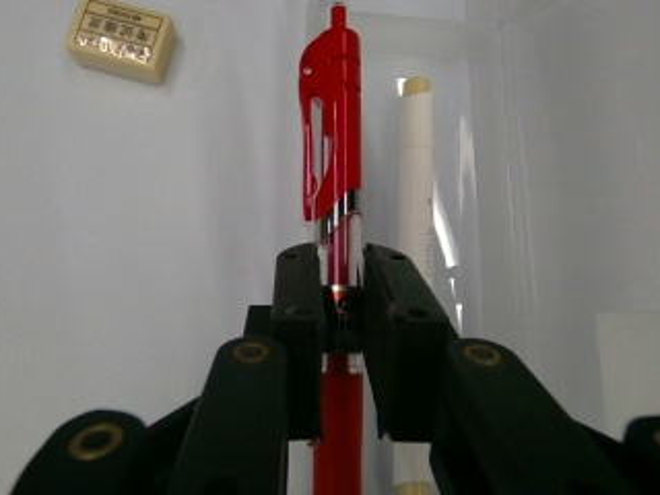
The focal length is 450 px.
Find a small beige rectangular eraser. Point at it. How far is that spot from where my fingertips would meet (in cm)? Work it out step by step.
Where the fingertips would meet: at (329, 273), depth: about 11.2 cm
Small beige rectangular eraser: at (122, 36), depth: about 15.8 cm
Forward = object depth - fingertip depth = 15.8 - 11.2 = 4.6 cm
Right of the fingertips: about -7.0 cm
Down from the fingertips: about -8.1 cm
Distance = sqrt(forward^2 + right^2 + down^2) = sqrt(4.6^2 + (-7.0)^2 + (-8.1)^2) = 11.7 cm
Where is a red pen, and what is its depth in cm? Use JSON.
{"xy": [328, 83], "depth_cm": 9.2}
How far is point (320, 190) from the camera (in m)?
0.095
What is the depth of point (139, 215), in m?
0.160
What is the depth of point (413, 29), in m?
0.181
